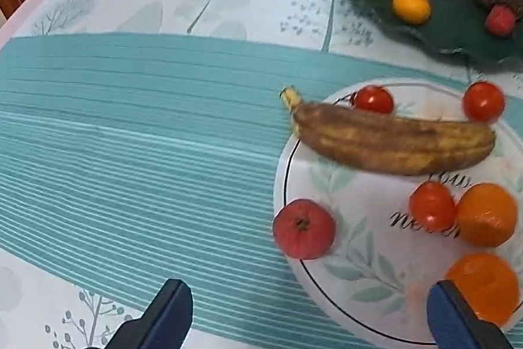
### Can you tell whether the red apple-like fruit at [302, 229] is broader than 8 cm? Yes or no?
No

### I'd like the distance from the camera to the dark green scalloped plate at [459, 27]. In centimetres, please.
It's roughly 30.7 cm from the lens.

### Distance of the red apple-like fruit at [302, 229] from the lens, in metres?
Close to 0.190 m.

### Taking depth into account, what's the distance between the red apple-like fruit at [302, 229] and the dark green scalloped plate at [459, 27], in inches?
roughly 10.4 in

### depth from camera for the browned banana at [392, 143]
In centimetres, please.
About 21.2 cm from the camera.

